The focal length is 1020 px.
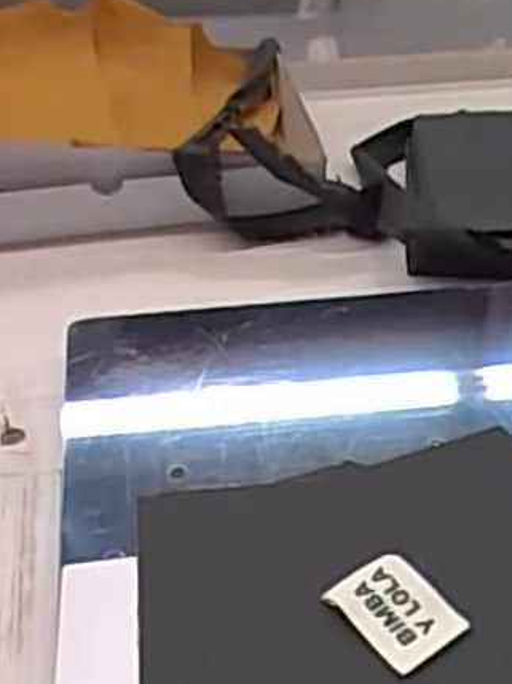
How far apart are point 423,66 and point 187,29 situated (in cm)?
19.1

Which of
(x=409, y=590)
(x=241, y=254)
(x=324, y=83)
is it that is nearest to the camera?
(x=409, y=590)

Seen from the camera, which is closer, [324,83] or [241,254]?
[241,254]

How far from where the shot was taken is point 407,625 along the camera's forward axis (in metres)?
0.38

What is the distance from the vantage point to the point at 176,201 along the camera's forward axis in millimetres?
633

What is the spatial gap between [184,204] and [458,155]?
0.22 meters

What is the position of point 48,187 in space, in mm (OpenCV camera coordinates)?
(-123, -91, 619)

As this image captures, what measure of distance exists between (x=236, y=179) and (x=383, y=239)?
9.8 cm

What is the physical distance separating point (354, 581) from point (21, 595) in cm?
14.3

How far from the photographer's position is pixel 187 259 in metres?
0.63

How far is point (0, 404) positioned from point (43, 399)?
2.2 cm

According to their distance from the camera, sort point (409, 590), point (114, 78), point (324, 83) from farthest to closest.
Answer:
point (324, 83) > point (114, 78) > point (409, 590)

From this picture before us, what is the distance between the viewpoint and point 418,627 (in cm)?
37.7

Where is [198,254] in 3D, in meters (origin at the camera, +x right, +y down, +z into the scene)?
(-0.035, -0.053, 0.632)

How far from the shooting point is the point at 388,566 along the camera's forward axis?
15.69 inches

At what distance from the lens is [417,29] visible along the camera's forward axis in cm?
120.6

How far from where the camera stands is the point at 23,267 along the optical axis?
62.0 cm

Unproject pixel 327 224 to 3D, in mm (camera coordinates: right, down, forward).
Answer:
(46, -74, 648)

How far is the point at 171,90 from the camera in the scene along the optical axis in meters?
0.73

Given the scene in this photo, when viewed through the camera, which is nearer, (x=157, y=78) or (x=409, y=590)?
(x=409, y=590)

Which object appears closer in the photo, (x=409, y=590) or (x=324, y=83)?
(x=409, y=590)

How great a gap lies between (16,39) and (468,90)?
0.36 metres

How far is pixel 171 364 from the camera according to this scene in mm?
533
